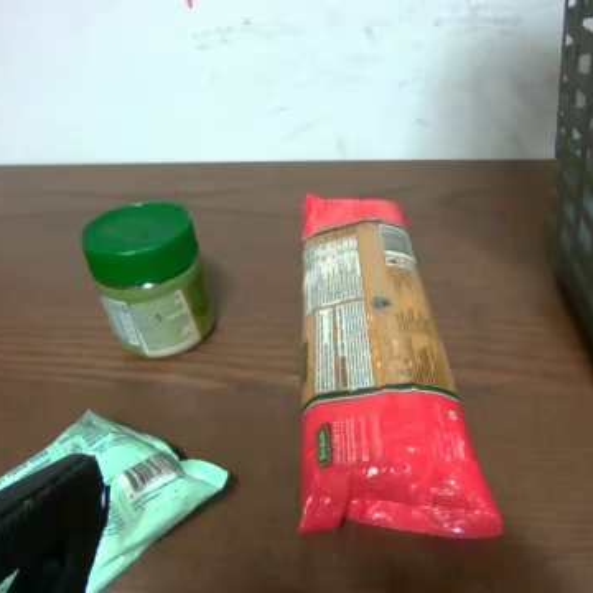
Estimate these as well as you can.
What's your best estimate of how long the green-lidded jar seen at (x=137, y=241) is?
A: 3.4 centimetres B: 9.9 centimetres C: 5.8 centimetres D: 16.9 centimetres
B
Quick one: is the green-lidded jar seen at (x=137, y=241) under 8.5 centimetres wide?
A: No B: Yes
B
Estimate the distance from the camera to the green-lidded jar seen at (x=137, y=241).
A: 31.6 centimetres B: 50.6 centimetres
A
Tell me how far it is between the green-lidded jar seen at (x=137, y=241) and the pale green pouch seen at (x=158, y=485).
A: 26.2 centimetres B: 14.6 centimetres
B
